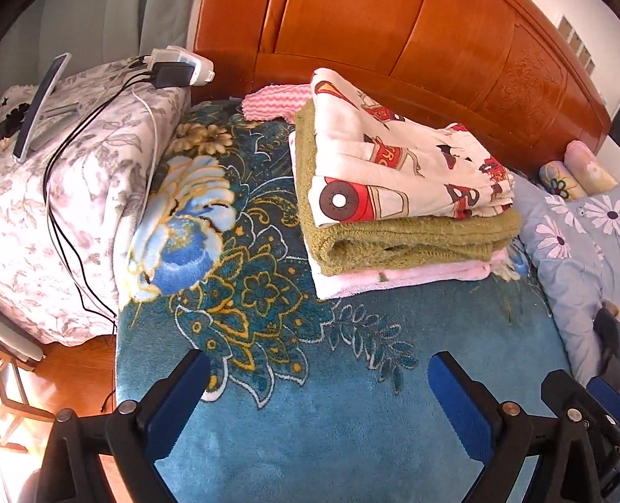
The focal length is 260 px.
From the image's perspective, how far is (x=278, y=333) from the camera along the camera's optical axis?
0.719 feet

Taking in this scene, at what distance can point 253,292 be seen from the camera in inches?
9.34

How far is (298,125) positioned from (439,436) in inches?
15.20

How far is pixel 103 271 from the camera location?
9.85 inches

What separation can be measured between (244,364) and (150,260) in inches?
5.57

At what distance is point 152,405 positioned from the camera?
0.061 metres

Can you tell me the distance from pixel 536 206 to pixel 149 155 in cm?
67.7

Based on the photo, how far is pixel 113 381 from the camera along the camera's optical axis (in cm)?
47.7

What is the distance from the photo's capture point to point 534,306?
0.331 m

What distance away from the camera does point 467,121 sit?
0.589 meters

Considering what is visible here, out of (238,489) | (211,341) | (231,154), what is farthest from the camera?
(231,154)

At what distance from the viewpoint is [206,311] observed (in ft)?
0.703

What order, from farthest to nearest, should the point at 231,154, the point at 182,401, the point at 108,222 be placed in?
the point at 231,154 > the point at 108,222 > the point at 182,401

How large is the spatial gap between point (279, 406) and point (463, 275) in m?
0.273

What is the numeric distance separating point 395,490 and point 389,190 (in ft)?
0.812

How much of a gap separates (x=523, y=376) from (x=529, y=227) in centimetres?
31.2

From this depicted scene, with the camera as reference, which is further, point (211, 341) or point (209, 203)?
point (209, 203)

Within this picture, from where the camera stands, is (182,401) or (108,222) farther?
(108,222)

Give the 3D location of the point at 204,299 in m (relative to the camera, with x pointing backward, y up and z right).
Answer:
(-0.220, -0.042, -0.095)

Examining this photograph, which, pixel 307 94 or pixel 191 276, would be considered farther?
pixel 307 94

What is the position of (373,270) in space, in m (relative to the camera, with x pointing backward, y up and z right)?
(-0.238, -0.018, 0.059)

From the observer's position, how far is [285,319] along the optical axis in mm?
229

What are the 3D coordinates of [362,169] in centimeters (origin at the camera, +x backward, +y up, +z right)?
(-16.5, 5.5, 3.4)
